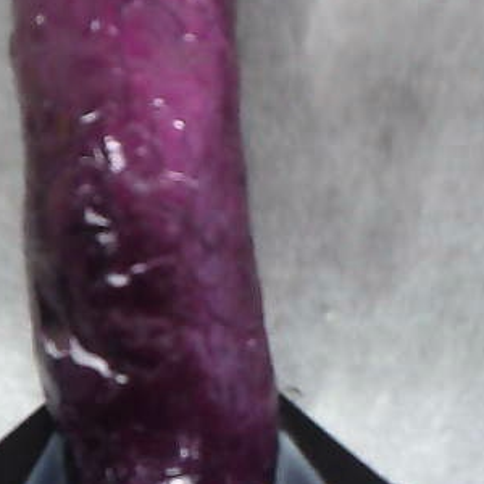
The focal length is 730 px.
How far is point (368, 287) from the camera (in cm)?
13.9
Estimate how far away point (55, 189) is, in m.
0.099
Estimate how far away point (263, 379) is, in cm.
10.8
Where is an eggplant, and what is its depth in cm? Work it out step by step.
Pixel: (146, 292)
Opposite edges: (26, 249), (247, 225)
Size in pixels = sqrt((247 - 26)**2 + (249 - 225)**2) = 222 px
True size ~ 3.2 cm
Depth = focal length * true size / size in pixels = 730 * 3.2 / 222 = 10.5 cm
